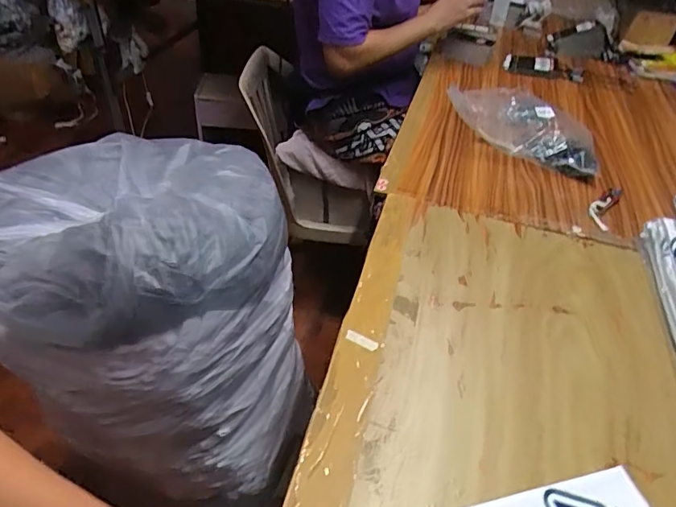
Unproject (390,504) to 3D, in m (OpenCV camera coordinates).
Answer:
(0.042, 0.200, 0.391)

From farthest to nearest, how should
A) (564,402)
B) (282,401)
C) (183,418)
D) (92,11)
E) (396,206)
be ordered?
(92,11)
(282,401)
(183,418)
(396,206)
(564,402)

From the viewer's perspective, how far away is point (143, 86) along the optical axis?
214.8 centimetres

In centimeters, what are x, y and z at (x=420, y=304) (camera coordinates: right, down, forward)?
(9.3, 5.7, 55.0)

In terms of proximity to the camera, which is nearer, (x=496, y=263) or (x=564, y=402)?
(x=564, y=402)

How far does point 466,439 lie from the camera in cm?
43.4

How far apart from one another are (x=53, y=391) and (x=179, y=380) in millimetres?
229

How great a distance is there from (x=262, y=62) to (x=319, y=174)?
1.264ft

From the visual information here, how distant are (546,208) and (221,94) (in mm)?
1621

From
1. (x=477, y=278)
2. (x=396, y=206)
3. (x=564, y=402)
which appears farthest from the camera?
(x=396, y=206)

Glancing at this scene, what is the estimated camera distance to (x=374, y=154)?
121.3 cm

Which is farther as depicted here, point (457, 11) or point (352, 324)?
point (457, 11)

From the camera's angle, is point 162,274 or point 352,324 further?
point 162,274

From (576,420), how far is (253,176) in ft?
1.927

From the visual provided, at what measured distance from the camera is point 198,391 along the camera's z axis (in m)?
0.744

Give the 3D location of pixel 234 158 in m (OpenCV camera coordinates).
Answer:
(-0.179, -0.165, 0.849)

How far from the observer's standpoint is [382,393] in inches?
18.13

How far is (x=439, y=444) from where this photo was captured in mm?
430

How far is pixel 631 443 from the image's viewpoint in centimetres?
44.6

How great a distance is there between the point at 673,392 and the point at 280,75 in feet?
4.101

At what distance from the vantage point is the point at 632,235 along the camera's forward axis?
2.254ft

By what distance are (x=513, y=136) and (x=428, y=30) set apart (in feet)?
1.128

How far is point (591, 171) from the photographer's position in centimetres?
79.3
